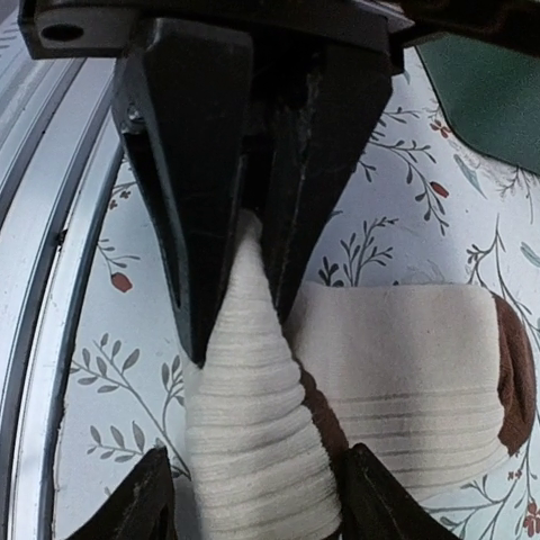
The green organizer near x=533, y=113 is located 21 centimeters from the end effector's fingertips.
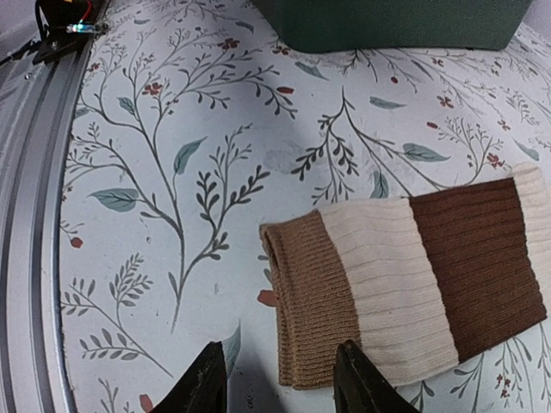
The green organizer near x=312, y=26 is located 20 centimeters from the end effector's fingertips.
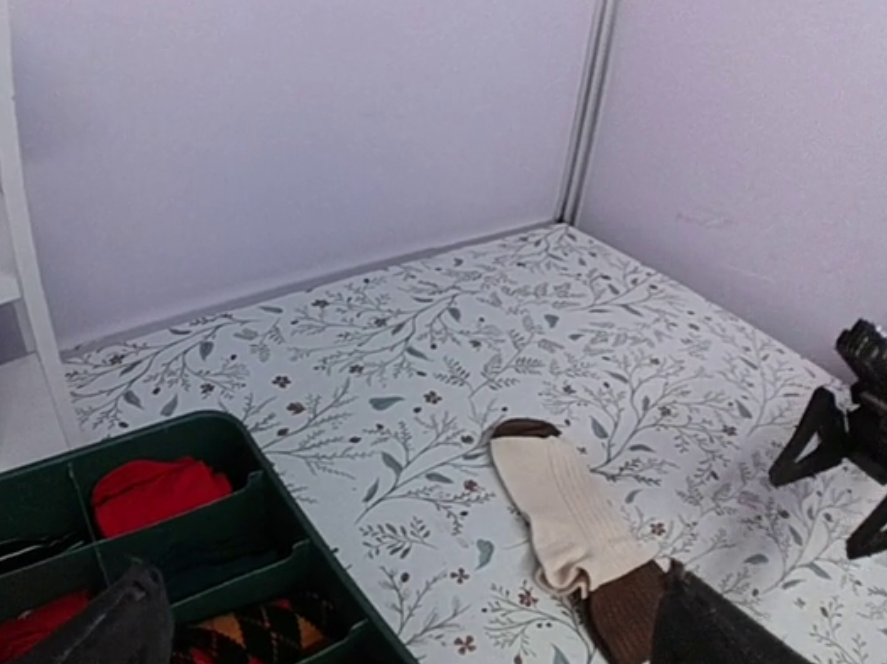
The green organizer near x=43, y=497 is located 32 centimeters from the end effector's fingertips.
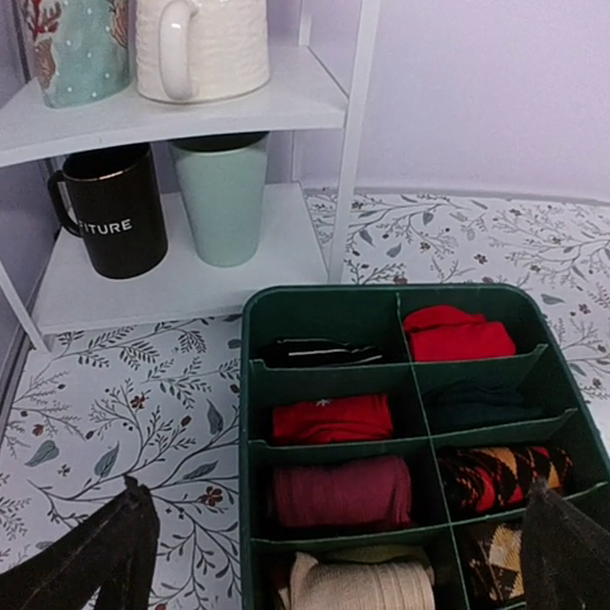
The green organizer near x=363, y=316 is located 25 centimeters from the end effector's fingertips.
